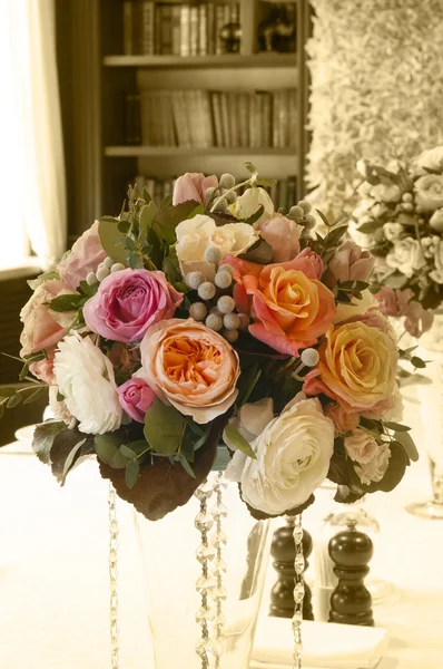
Can you tell how far the black pepper grinder seen at (351,577) is from the camera? A rough figure will do. Reply in plain English.
In this image, the depth of the black pepper grinder seen at (351,577) is roughly 1.8 m.
From the white ranunculus seen at (286,458), how far is the spot at (193,253)? A rough figure will do. Reply in plain English.
The segment joining the white ranunculus seen at (286,458) and the spot at (193,253) has a length of 0.2 m.
Which has the larger depth value, the white ranunculus seen at (286,458) or the spot at (405,300)? Reply in plain English.
Of the white ranunculus seen at (286,458) and the spot at (405,300), the one with the larger depth is the spot at (405,300).
what depth is the peach rose seen at (284,301) at
A rough figure will do. Reply in plain English.
The distance between the lens and the peach rose seen at (284,301) is 1.4 m.
The hanging crystal chain seen at (210,569) is how far from the camera? A rough figure will do. Reply in plain English.
In camera coordinates, the hanging crystal chain seen at (210,569) has a depth of 1.5 m.
How far is the black pepper grinder seen at (351,577) located from the peach rose seen at (284,301)? A rough figure will do. Reply in plain English.
Going straight from the black pepper grinder seen at (351,577) to the peach rose seen at (284,301) covers 0.5 m.
Give me the range from the camera to the crystal bead strand seen at (218,568). A rough figure will do. Reply in plain English.
Relative to the camera, the crystal bead strand seen at (218,568) sits at a depth of 1.5 m.
